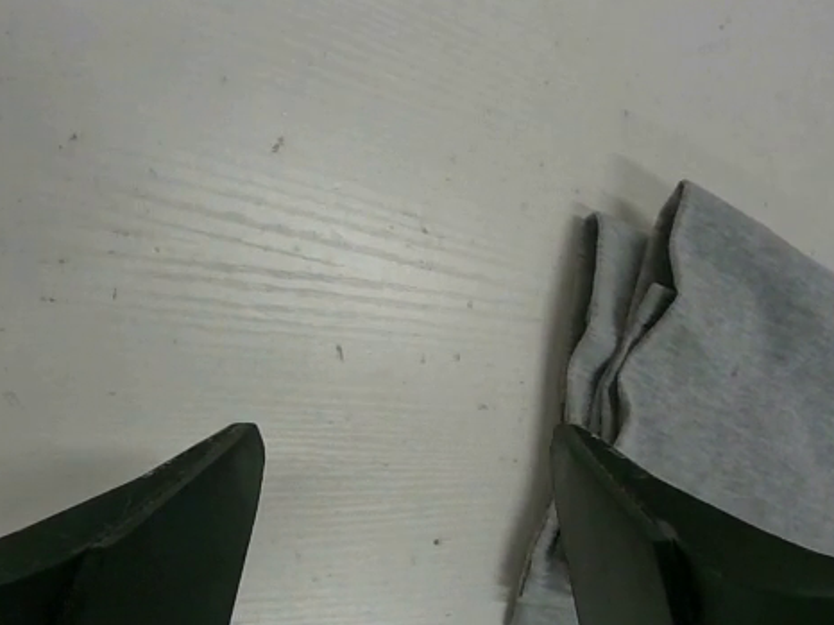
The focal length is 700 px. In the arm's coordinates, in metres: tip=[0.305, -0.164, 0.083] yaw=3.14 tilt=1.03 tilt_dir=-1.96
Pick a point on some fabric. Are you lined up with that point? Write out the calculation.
Fabric: pixel (754, 380)
Going straight down, the gripper lands at: (285, 426)
Offset right in the picture ≈ 0.196 m
Offset up in the picture ≈ 0.012 m
Picture right, in the arm's axes = (cos(yaw), sin(yaw)) = (cos(3.14), sin(3.14)) = (-1.000, 0.002)
Picture up, in the arm's axes = (-sin(yaw), cos(yaw)) = (-0.002, -1.000)
Move = offset right × picture right + offset up × picture up = 0.196 × (-1.000, 0.002) + 0.012 × (-0.002, -1.000) = (-0.196, -0.012) m
Goal = tip + move = (0.305, -0.164) + (-0.196, -0.012) = (0.109, -0.176) m
Length of the move = √((-0.196)² + (-0.012)²) = 0.196 m
Lined up (within 0.02 m)? 0.196 ≥ 0.02, so no
